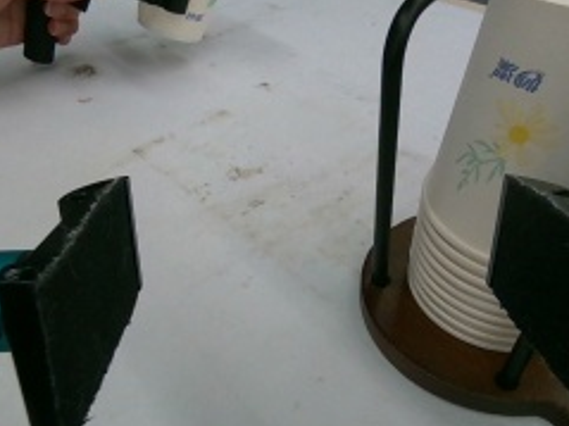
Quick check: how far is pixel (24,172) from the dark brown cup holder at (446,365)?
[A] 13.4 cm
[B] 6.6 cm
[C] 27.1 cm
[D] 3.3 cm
[C] 27.1 cm
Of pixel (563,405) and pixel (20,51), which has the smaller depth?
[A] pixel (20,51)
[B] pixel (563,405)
[B] pixel (563,405)
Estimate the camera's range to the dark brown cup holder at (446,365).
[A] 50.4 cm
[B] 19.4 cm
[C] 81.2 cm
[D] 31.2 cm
[B] 19.4 cm
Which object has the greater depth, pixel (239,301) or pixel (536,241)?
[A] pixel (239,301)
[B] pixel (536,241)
[A] pixel (239,301)
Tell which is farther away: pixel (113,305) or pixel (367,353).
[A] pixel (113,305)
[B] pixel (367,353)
[B] pixel (367,353)
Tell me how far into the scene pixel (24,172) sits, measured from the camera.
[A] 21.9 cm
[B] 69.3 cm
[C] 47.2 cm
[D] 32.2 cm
[D] 32.2 cm
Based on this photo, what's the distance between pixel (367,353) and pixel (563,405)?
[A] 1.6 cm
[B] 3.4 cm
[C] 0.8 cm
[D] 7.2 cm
[D] 7.2 cm
